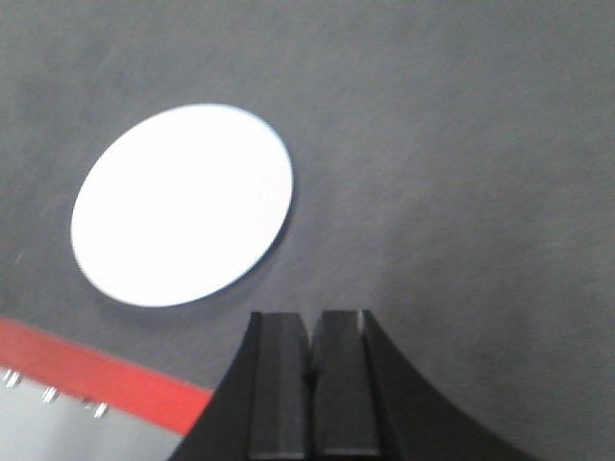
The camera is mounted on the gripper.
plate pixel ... (184, 204)
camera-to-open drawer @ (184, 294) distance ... not visible
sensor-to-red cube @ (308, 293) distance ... not found
